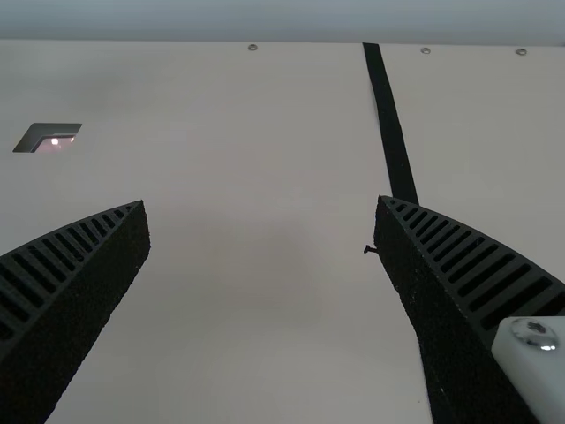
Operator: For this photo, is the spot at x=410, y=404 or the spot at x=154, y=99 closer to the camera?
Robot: The spot at x=410, y=404.
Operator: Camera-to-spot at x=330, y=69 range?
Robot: 47.8 cm.
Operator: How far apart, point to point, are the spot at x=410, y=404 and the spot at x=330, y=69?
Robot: 40.9 cm.
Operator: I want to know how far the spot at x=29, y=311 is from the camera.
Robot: 7.0 cm.
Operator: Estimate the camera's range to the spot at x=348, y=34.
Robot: 56.2 cm.
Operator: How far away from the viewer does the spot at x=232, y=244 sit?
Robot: 30.8 cm.
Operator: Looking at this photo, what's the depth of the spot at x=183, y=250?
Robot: 30.5 cm.
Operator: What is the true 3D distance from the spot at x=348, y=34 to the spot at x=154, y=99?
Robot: 33.1 cm.
